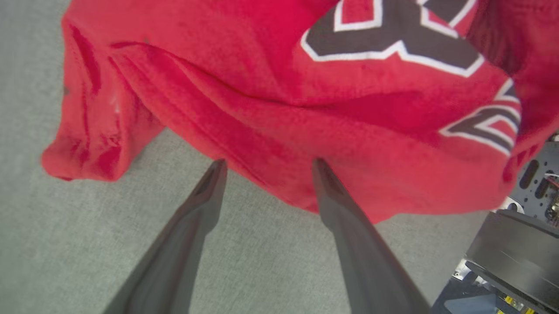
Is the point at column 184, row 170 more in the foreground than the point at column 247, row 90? no
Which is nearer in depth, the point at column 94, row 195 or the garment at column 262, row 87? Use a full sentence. Between the point at column 94, row 195 and the garment at column 262, row 87, the one that comes first in depth is the garment at column 262, row 87.
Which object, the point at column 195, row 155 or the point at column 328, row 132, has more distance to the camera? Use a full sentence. Ranking the point at column 195, row 155 and the point at column 328, row 132 by depth, the farther comes out as the point at column 195, row 155.
